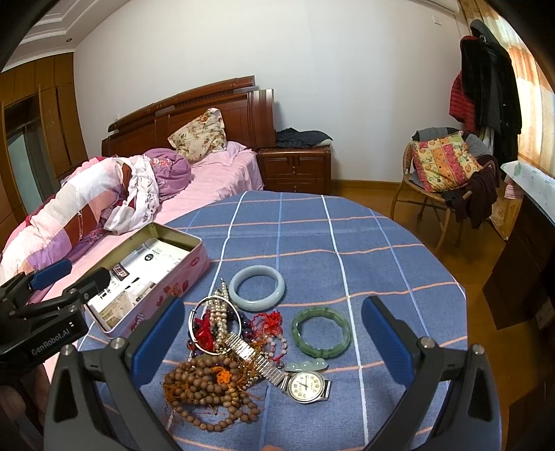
Input: Can you tell how far the table at pixel [347, 236] is from the camera?
Output: 34.0 centimeters
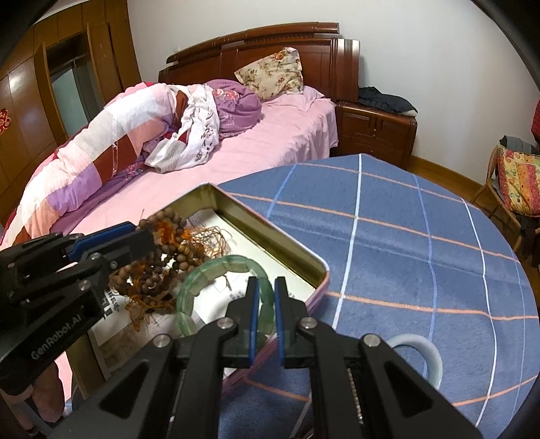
Input: Can you tell how far the blue checked cloth at pixel [422, 236] is from the camera?
Output: 17.6 centimeters
